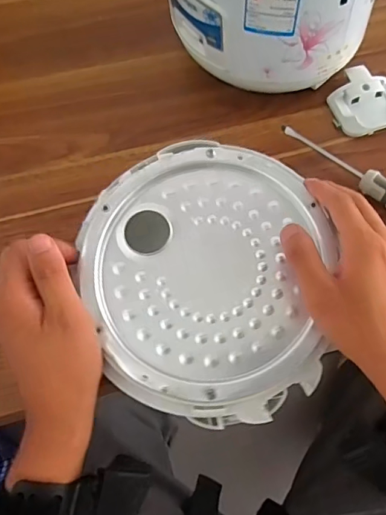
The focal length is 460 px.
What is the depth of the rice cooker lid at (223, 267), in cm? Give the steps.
Opposite edges: (206, 140), (206, 428)
Actual size ≈ 21.3 cm
Apparent size = 428 − 140 = 288 px
Distance = focal length × actual size / apparent size = 460 × 21.3 / 288 = 34.0 cm
